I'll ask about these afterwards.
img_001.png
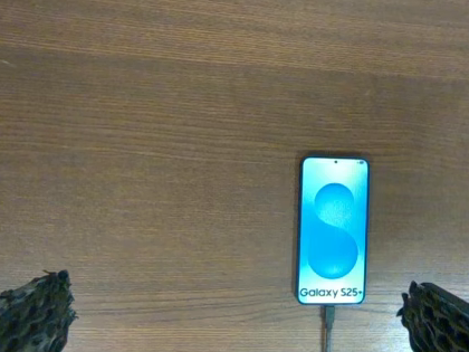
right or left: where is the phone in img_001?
Right
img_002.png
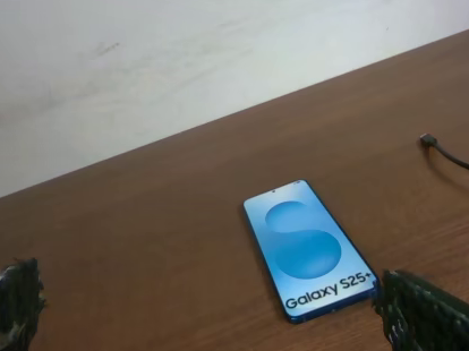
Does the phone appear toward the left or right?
Right
